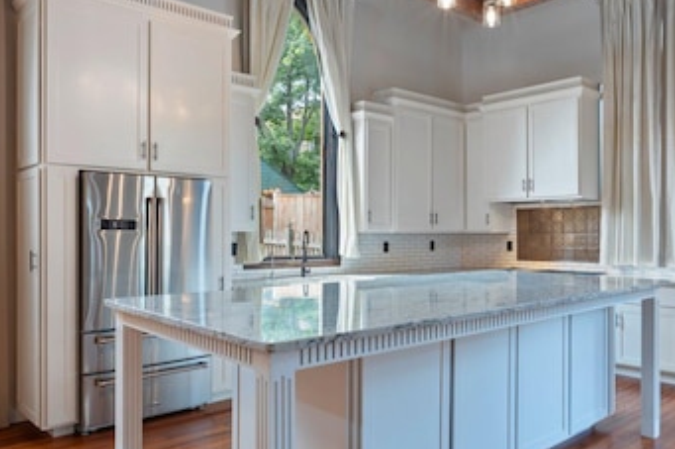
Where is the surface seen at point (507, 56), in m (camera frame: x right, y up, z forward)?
(1.81, 1.77, 5.89)

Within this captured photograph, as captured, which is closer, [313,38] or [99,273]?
[99,273]

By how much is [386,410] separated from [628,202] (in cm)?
348

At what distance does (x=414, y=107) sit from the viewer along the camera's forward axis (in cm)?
538

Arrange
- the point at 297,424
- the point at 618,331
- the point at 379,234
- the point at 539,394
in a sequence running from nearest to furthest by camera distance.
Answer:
1. the point at 297,424
2. the point at 539,394
3. the point at 618,331
4. the point at 379,234

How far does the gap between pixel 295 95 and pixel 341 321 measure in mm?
3597

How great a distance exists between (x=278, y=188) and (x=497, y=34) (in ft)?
9.86

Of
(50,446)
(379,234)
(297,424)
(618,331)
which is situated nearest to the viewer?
(297,424)

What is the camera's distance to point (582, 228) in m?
5.26

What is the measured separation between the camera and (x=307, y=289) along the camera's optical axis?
2725 mm

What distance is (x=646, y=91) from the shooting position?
4.48 m

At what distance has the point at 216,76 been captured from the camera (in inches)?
154

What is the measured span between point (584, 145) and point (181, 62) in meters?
3.34

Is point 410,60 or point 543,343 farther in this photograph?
point 410,60

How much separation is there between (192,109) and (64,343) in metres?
1.56

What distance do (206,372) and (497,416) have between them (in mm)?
2013

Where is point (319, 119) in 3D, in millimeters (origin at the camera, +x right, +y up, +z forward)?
(-130, 928, 5147)

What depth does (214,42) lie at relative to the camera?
389cm

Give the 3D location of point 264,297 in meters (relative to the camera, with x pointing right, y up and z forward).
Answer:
(-0.28, -0.29, 2.38)

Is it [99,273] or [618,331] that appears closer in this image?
[99,273]

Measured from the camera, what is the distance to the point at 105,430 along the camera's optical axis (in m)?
3.48

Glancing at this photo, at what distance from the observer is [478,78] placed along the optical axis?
245 inches

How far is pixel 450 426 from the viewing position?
7.53 ft
